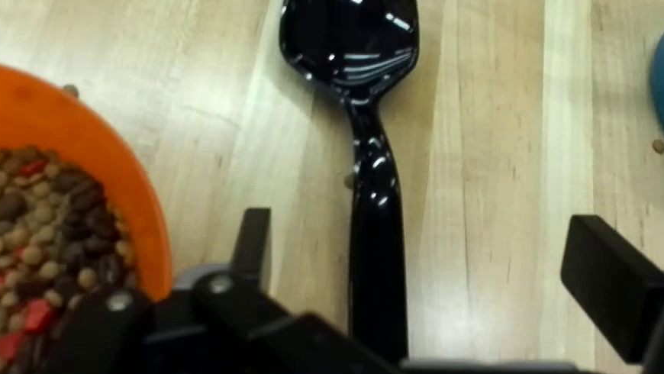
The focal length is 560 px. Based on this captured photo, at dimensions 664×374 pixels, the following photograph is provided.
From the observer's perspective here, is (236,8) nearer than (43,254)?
No

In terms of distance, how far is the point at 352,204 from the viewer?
21.6 centimetres

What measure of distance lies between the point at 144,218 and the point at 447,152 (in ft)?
0.43

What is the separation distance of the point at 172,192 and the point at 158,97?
1.48 inches

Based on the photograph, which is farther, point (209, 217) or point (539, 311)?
point (539, 311)

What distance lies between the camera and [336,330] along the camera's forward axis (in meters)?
0.09

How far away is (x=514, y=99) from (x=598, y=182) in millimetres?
53

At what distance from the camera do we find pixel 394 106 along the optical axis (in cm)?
23.6

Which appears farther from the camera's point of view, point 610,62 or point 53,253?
point 610,62

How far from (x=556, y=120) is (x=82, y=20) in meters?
0.21

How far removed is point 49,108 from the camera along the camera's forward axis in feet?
0.51

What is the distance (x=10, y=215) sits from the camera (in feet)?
0.56

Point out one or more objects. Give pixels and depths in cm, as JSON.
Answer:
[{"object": "shiny black spoon", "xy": [376, 217], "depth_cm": 21.3}]

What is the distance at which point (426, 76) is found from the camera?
0.24 metres

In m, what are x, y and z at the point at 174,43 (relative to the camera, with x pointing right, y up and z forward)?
(-0.061, 0.056, 0.215)

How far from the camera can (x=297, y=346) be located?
89mm

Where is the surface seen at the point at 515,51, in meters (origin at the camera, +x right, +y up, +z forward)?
(0.087, 0.064, 0.265)

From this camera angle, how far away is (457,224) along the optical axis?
9.03 inches
